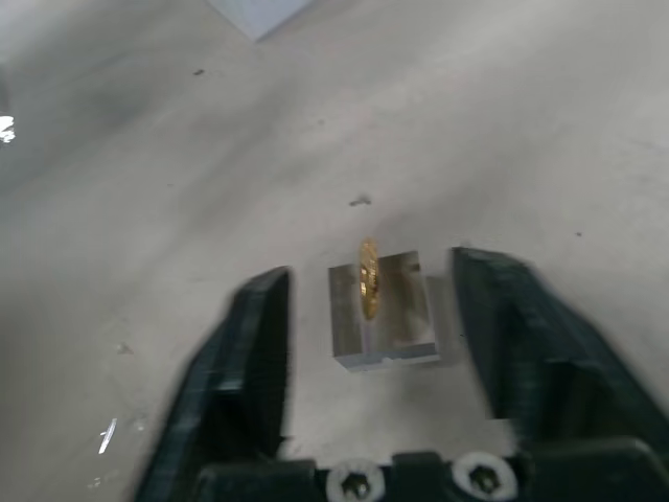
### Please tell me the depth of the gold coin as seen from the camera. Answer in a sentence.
That's 12.3 centimetres.

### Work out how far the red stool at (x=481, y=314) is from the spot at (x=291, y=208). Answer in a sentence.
I can't tell, because I don't see any red stool.

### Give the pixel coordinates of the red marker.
I don't see the red marker anywhere in the frame.

